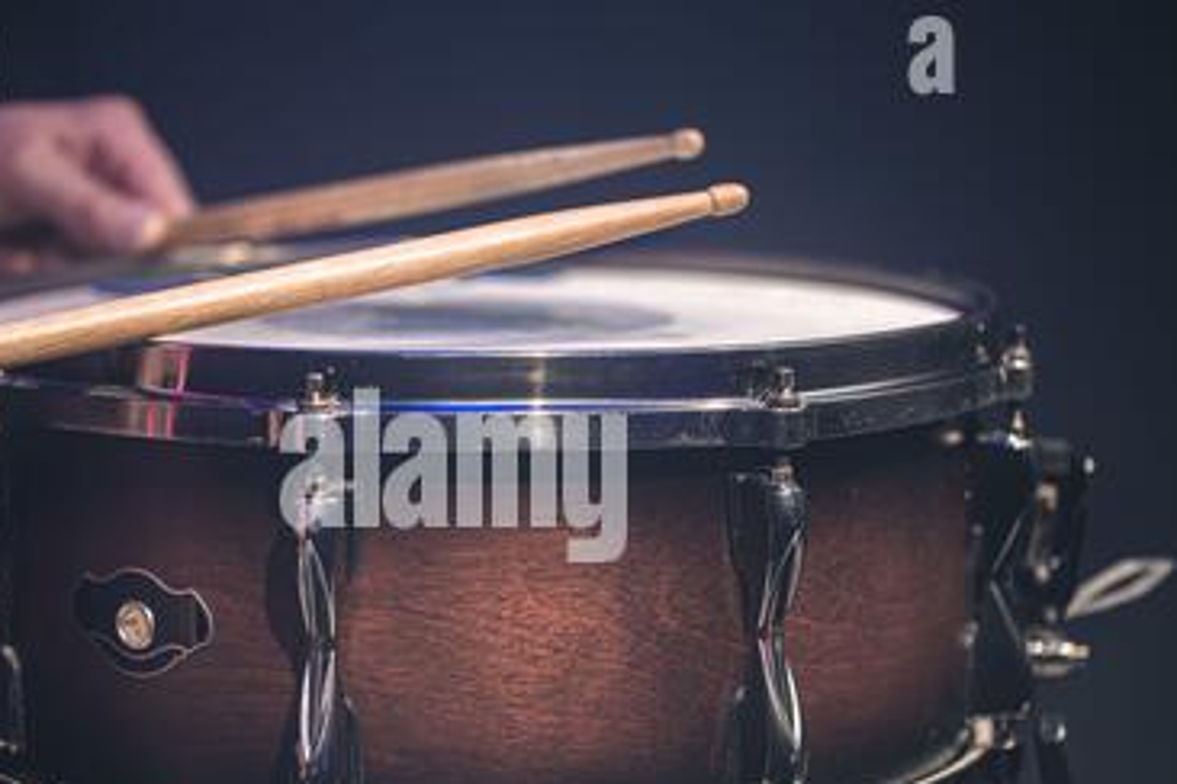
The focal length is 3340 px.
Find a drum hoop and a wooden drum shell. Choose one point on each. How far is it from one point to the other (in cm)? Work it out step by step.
Drum hoop: pixel (557, 377), depth ≈ 116.3 cm
Wooden drum shell: pixel (490, 641), depth ≈ 117.7 cm
Difference across the image ≈ 9.5 cm
Depth difference = 117.7 - 116.3 = 1.4 cm
Straight-line distance = √(difference across the image² + depth difference²) = √(9.5² + 1.4²) = 9.6 cm
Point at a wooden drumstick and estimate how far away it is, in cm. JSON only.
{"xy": [336, 281], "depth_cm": 119.0}
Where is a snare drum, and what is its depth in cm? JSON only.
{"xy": [493, 644], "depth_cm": 117.7}
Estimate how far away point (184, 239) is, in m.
1.543
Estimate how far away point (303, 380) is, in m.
1.163
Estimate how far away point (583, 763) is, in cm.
118.6
